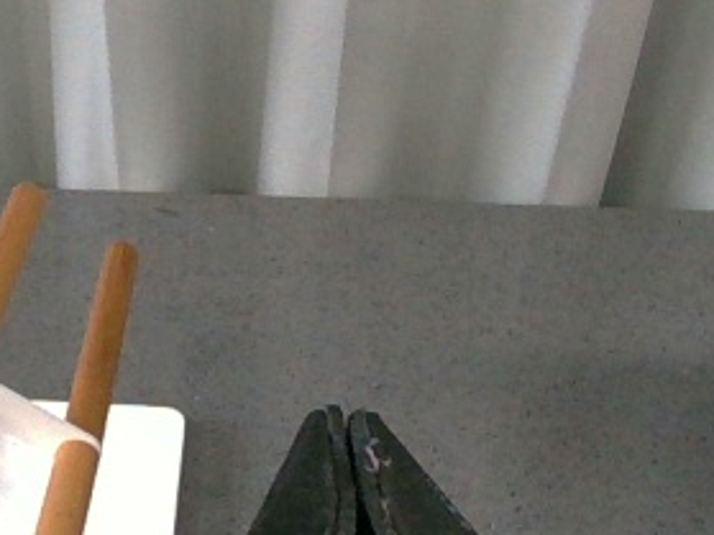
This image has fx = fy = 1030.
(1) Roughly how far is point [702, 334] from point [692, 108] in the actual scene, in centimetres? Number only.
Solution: 18.2
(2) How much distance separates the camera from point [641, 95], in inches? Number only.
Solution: 28.4
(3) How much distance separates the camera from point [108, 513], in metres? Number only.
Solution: 0.443
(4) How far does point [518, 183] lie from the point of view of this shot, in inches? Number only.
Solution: 28.5
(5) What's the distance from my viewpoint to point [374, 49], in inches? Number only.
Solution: 25.4
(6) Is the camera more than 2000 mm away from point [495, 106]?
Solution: nope
